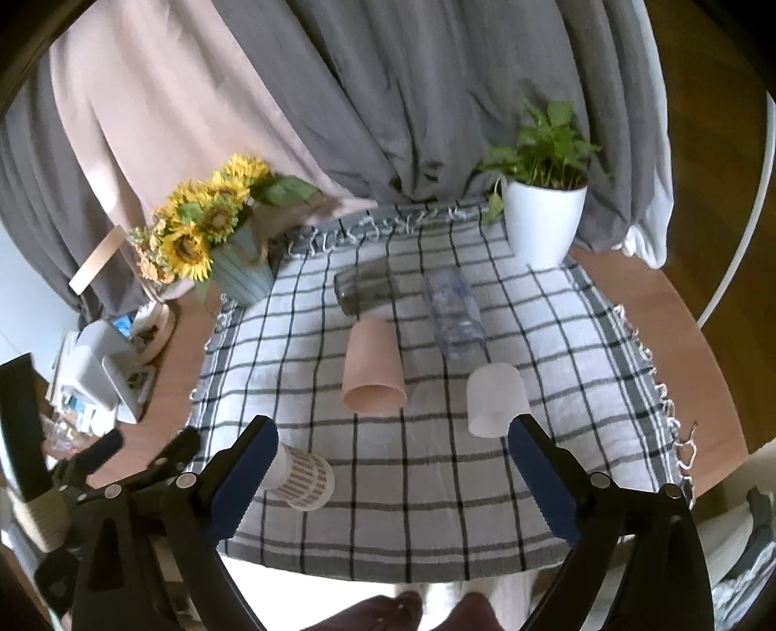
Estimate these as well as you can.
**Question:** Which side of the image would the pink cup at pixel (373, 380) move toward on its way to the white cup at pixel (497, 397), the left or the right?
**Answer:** right

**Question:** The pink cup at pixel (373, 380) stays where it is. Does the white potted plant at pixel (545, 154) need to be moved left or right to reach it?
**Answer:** left

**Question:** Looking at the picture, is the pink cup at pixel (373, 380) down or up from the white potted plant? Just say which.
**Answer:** down

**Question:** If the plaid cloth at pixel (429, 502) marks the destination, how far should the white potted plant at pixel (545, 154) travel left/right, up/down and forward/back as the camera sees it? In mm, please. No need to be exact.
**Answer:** left 176; down 432; back 44

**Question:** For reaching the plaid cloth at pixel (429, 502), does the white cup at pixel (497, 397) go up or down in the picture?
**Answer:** down

